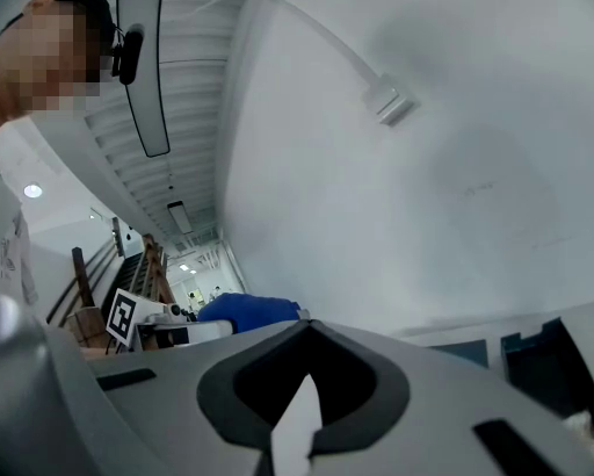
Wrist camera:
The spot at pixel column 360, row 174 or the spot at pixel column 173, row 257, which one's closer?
the spot at pixel column 360, row 174
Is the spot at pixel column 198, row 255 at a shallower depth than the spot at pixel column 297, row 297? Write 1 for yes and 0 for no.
0
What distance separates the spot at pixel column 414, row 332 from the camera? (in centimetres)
47 centimetres
